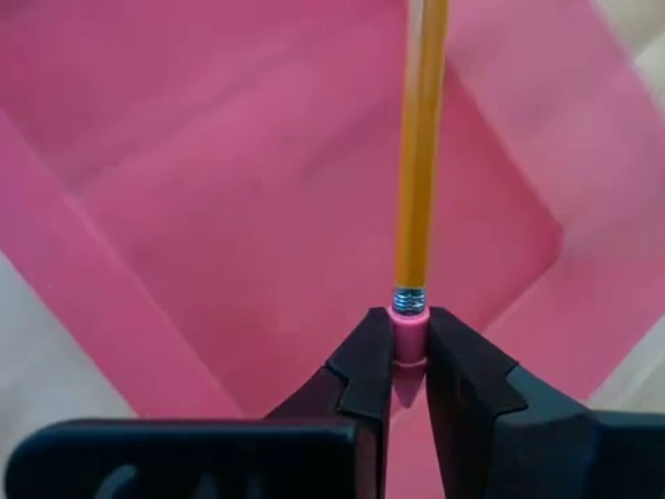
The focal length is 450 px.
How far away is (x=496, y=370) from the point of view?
7.1 cm

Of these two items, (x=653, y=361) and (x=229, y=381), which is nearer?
(x=229, y=381)

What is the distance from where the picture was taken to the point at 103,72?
17.6 cm

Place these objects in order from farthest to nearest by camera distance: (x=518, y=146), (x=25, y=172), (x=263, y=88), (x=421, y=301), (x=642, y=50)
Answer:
(x=642, y=50) > (x=518, y=146) > (x=263, y=88) > (x=25, y=172) > (x=421, y=301)

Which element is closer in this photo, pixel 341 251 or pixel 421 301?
pixel 421 301

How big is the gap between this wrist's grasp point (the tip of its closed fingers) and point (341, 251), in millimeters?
84

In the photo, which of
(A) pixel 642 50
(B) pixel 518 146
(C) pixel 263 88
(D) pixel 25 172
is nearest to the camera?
(D) pixel 25 172

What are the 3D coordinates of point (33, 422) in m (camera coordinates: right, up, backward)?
(-0.102, -0.059, -0.161)

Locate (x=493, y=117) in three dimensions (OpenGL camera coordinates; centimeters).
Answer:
(7.8, 6.4, -21.0)

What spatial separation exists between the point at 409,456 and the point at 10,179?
0.184m

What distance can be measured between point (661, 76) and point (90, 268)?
30.1 cm

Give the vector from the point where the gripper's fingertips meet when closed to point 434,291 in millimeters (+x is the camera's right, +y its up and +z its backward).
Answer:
(26, 1, -87)

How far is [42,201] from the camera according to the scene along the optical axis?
168 mm

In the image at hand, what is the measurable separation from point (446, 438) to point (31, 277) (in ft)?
0.502

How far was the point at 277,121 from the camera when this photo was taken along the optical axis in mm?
188

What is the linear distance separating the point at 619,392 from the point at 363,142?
177 mm

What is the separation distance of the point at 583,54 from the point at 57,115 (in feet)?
0.722

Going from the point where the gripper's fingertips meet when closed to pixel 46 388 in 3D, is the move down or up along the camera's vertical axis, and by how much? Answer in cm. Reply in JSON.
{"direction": "down", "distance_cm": 2.8}

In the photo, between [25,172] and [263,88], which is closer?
[25,172]

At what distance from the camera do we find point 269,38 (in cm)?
19.1

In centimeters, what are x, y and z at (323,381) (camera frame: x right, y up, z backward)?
(-0.1, -2.0, -6.9)

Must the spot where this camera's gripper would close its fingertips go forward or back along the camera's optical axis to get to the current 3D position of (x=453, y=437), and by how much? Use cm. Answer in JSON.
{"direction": "back", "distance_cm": 3.0}

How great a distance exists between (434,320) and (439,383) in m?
0.015

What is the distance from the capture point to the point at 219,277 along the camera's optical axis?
178 mm

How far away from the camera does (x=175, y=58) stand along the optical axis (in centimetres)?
18.2

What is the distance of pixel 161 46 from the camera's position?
0.181 metres

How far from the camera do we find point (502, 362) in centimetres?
7.4
